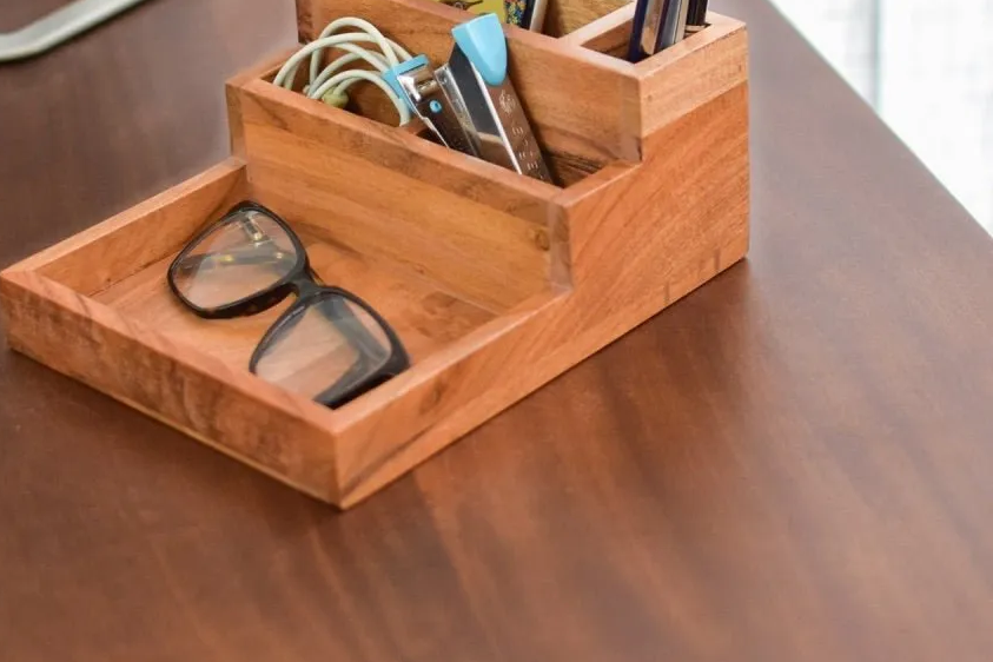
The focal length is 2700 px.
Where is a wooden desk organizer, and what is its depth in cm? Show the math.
Location: (418, 236)
Edges: (47, 365), (742, 112)
Span in the image = √((742 - 47)² + (365 - 112)²) = 740 px
Actual span ≈ 33.9 cm
Depth = focal length × actual span / span in the image = 2700 × 33.9 / 740 = 123.7 cm
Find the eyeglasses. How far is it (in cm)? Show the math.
Location: (306, 330)
Edges: (198, 236), (382, 382)
Span in the image = √((382 - 198)² + (382 - 236)²) = 235 px
Actual span ≈ 10.7 cm
Depth = focal length × actual span / span in the image = 2700 × 10.7 / 235 = 122.9 cm
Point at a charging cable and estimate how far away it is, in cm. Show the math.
Location: (348, 65)
Edges: (282, 65), (411, 58)
Span in the image = √((411 - 282)² + (65 - 58)²) = 129 px
Actual span ≈ 6.3 cm
Depth = focal length × actual span / span in the image = 2700 × 6.3 / 129 = 131.9 cm
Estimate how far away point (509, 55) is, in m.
1.26
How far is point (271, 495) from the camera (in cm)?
115.6
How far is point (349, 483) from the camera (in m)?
1.14
